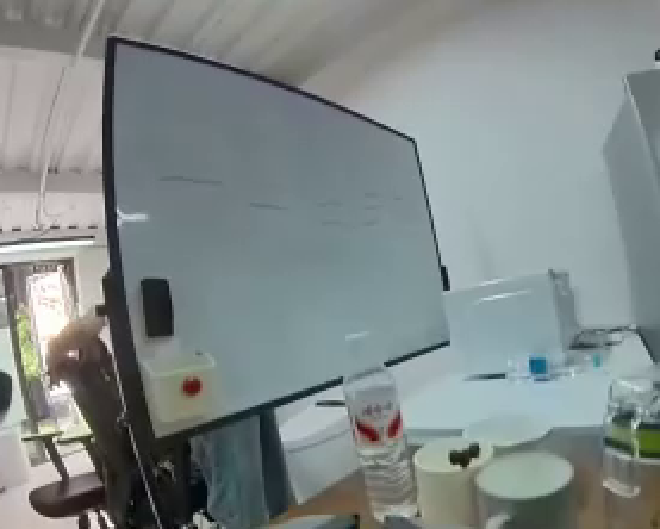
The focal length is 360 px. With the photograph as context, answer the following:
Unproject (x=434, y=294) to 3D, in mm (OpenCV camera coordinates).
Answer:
(433, 116, 1446)

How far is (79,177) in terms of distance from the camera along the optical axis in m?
3.70

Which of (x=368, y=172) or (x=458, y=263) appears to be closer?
(x=368, y=172)

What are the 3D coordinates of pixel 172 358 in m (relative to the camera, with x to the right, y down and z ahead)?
(-0.308, 0.172, 0.655)

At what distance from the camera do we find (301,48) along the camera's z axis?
2.61m

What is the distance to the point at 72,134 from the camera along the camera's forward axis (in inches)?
118.64

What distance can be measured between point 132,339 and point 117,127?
464mm

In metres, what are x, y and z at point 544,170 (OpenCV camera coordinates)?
(1.001, -0.487, 1.559)

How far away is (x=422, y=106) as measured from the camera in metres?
2.05

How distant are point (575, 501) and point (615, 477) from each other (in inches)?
3.59

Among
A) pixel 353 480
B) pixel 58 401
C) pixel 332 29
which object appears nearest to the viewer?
pixel 353 480

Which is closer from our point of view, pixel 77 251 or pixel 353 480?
pixel 353 480

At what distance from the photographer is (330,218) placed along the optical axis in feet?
3.69

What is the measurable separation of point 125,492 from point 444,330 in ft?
4.62

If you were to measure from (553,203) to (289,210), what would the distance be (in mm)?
1260

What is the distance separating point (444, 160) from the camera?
194.2 centimetres

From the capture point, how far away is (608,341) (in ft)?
3.15

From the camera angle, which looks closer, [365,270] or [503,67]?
[365,270]

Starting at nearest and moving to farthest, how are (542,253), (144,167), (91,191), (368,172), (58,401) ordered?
(144,167) → (368,172) → (542,253) → (91,191) → (58,401)

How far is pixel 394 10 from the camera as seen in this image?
7.218 feet

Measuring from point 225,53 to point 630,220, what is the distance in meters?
2.73

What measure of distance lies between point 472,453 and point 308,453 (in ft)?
5.88

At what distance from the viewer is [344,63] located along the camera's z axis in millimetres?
2517
